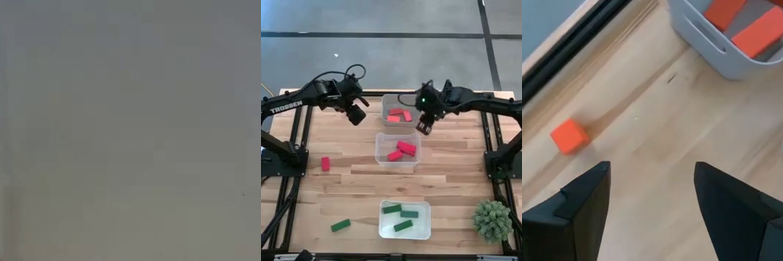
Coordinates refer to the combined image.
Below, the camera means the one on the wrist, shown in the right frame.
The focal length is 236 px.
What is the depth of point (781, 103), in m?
0.269
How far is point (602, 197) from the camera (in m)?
0.085
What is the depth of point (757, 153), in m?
0.268
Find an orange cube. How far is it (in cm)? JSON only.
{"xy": [569, 135], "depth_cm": 26.6}
